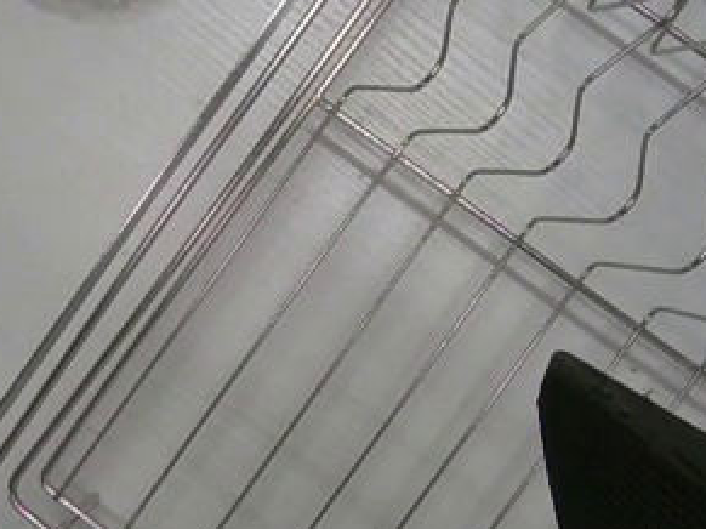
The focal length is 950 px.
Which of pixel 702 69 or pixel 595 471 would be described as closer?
pixel 595 471

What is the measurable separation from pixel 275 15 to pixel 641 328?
0.676 feet

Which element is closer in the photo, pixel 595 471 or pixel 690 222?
pixel 595 471

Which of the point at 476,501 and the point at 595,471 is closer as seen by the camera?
the point at 595,471

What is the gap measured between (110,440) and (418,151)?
0.596 ft

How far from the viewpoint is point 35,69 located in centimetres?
40.8

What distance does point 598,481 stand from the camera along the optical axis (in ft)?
0.404

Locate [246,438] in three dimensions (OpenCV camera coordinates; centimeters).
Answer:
(-4.6, 7.4, 40.5)

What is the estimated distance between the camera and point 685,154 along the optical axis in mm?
416

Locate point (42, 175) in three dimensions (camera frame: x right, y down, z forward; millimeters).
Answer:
(-135, -39, 406)

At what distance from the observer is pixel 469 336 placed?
0.410 metres

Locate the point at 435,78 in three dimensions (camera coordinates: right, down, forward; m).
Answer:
(0.035, -0.080, 0.414)

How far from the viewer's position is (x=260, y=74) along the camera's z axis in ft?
1.347

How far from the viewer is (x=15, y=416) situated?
402 millimetres

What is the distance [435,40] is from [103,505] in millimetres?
247

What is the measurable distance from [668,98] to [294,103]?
0.161 m

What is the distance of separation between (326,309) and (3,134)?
0.160 m

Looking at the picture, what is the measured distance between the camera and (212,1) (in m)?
0.412

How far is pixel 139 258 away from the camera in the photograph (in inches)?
15.98

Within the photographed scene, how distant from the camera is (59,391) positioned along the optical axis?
403 millimetres

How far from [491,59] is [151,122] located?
150mm
